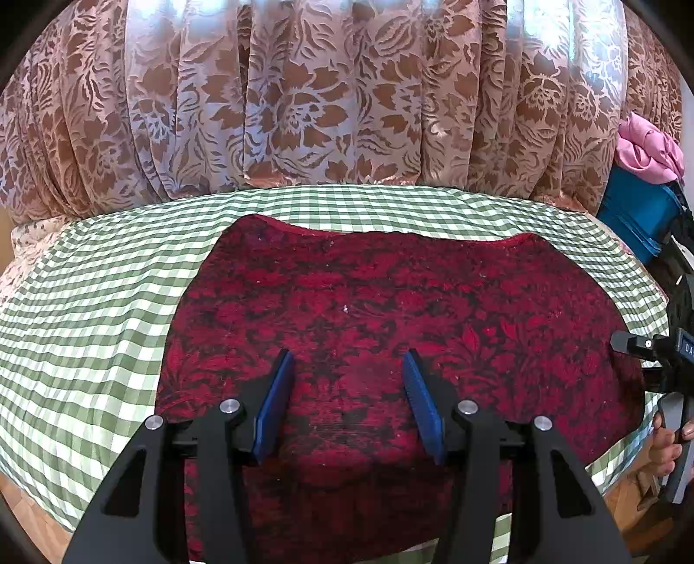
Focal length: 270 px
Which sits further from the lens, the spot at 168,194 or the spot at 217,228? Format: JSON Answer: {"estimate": "spot at 168,194"}
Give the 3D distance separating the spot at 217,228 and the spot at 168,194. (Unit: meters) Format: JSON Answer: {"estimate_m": 0.254}
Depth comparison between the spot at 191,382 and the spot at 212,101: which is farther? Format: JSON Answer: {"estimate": "spot at 212,101"}
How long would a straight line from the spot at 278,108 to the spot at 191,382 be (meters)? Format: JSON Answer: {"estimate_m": 0.488}
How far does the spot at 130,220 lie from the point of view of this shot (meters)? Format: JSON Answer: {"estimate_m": 0.376}
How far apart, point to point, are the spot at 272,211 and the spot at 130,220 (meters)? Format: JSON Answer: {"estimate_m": 0.304}
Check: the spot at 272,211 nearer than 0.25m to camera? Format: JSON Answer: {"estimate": false}
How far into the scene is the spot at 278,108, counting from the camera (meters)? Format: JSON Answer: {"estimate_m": 0.400}
